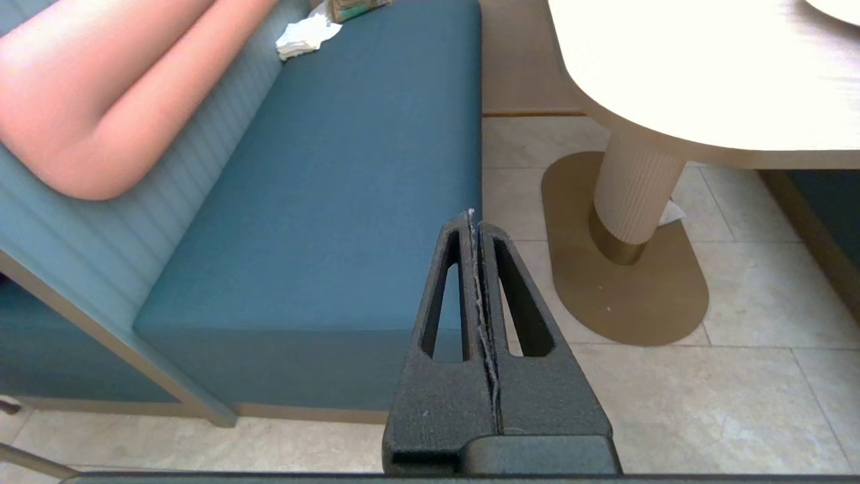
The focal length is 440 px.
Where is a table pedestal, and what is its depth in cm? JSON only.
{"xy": [628, 279], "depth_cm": 112.0}
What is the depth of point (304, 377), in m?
0.726
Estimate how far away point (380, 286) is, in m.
0.617
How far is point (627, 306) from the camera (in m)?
1.068
